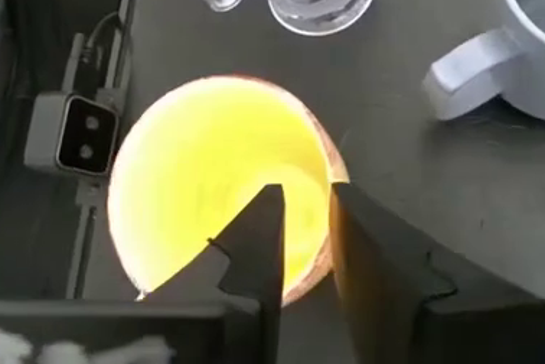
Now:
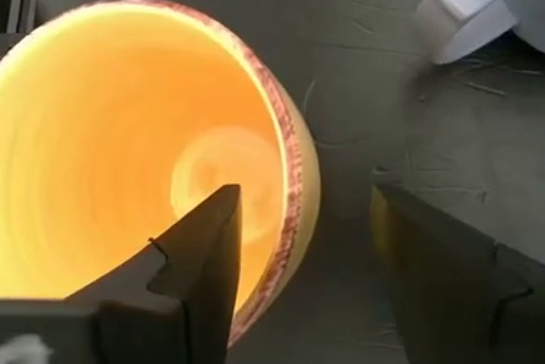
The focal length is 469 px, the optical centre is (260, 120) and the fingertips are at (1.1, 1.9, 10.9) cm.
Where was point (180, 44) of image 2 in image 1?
[263, 105]
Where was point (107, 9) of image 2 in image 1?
[209, 83]
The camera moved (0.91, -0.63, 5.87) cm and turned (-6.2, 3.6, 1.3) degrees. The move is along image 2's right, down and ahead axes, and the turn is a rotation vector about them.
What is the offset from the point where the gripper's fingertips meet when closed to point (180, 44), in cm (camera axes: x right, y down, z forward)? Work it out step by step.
Match in image 1: (263, 105)
Lens distortion: small
With the camera's turn undone = (263, 105) rotated by (6.2, -3.6, -1.3) degrees = (232, 54)
Disparity in x = 232 - 180 = 52 px
Pixels from centre = 232 - 260 = -28 px
Depth = (focal length × move right - pixels from centre × move ahead) / disparity = (469 × 0.91 - (-28) × 5.87) / 52 = (426.79 - (-164.36)) / 52 = 591.15 / 52 = 11.4 cm
Right of the camera = (x - centre x) × depth / focal length = (180 - 260) × 11.4 / 469 = -1.9 cm
Down from the camera = (y - centre y) × depth / focal length = (44 - 120) × 11.4 / 469 = -1.8 cm
From the fingertips = (right, down, depth) - fingertips = (-1.9, -1.8, 11.4) - (1.1, 1.9, 10.9) = (-3.0, -3.7, 0.5) cm
Would the fingertips close on that exact spot? no
